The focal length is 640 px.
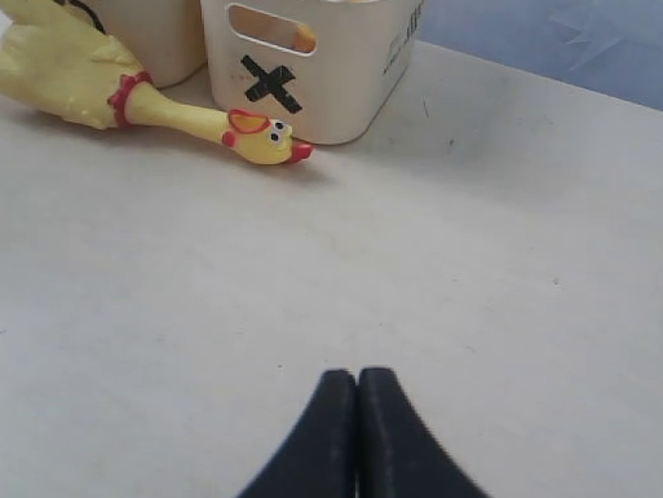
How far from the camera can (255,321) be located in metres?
0.439

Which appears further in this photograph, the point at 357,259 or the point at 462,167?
the point at 462,167

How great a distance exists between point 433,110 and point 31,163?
372 mm

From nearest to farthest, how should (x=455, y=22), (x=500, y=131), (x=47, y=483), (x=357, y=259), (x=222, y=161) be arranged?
(x=47, y=483) → (x=357, y=259) → (x=222, y=161) → (x=500, y=131) → (x=455, y=22)

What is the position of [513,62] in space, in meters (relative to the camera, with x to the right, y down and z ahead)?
(0.242, -0.248, 0.840)

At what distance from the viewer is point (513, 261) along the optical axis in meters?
0.500

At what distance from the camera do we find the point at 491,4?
2.642 feet

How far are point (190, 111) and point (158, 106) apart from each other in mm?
27

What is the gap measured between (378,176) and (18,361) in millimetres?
311

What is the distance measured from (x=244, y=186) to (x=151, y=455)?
241 millimetres

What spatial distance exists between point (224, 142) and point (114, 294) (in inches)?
6.36

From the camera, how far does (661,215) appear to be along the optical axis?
55.5 cm

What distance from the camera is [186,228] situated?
49.6 centimetres

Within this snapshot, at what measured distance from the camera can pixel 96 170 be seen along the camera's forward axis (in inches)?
21.10

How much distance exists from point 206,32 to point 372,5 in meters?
0.156

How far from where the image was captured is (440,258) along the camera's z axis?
0.496 metres

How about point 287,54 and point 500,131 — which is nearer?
point 287,54

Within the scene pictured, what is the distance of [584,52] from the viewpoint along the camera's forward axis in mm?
783

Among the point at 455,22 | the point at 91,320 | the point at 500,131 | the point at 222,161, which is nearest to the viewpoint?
the point at 91,320

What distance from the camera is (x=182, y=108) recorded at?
21.62 inches

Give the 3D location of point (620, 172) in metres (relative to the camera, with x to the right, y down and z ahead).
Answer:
(0.274, -0.072, 0.595)

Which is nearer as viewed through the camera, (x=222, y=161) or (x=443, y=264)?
(x=443, y=264)

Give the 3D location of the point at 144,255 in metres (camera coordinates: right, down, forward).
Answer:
(-0.137, 0.005, 0.473)
